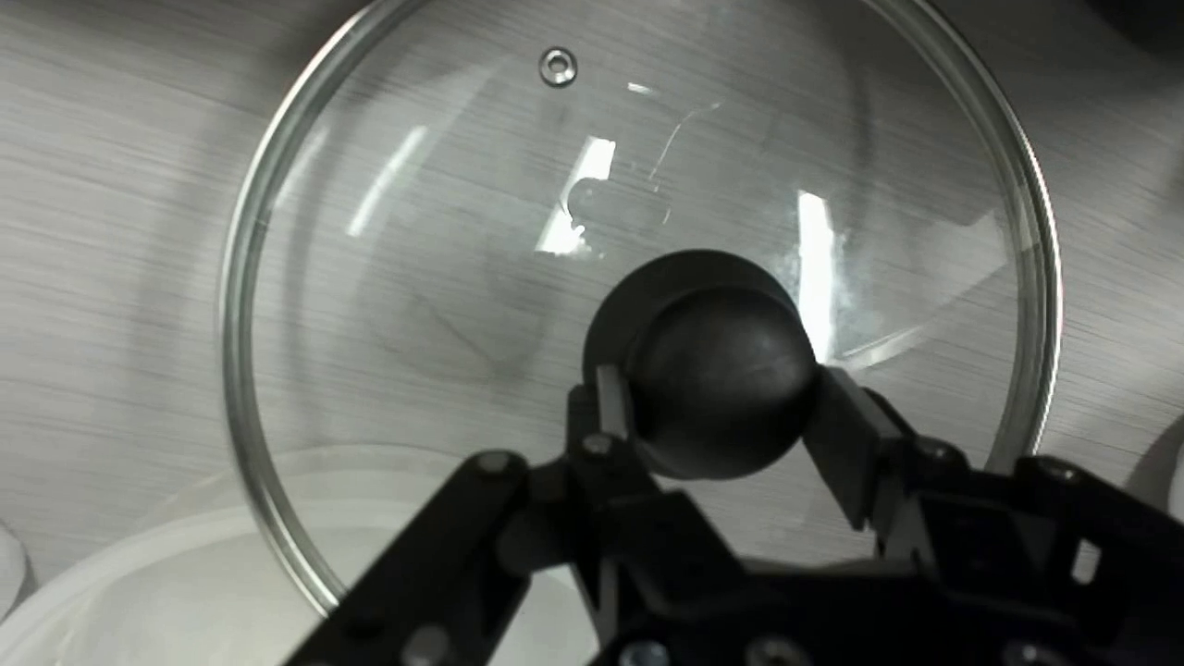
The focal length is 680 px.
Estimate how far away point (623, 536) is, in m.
0.10
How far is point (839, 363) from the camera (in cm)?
27.2
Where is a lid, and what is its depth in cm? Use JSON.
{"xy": [520, 144], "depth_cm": 21.7}
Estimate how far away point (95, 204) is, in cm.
20.7
